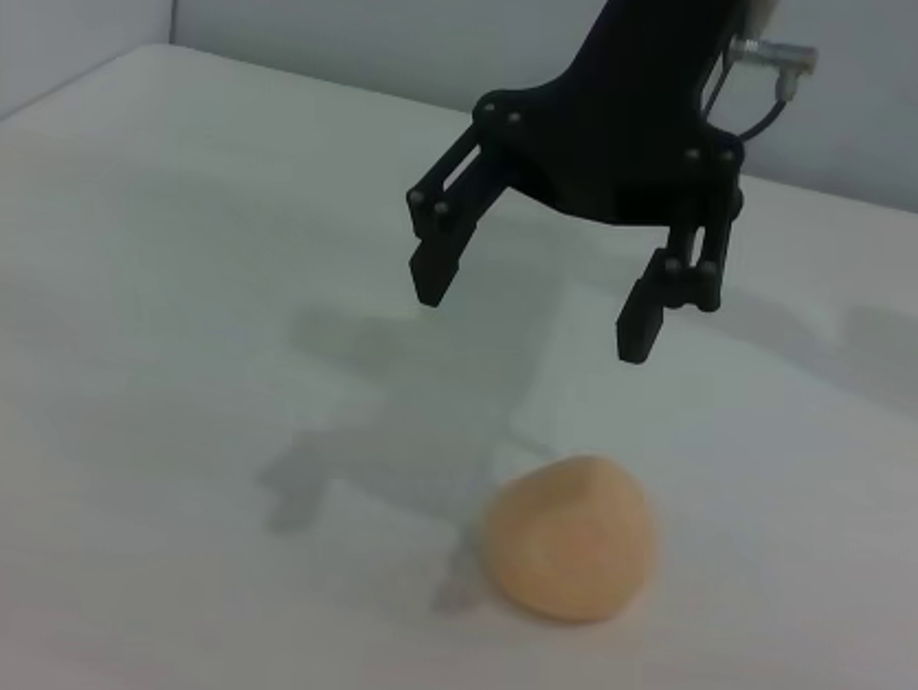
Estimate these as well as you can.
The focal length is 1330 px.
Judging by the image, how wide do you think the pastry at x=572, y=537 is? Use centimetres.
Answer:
I'd say 6.2 centimetres.
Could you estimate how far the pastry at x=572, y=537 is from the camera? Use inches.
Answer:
Estimated at 17.5 inches.
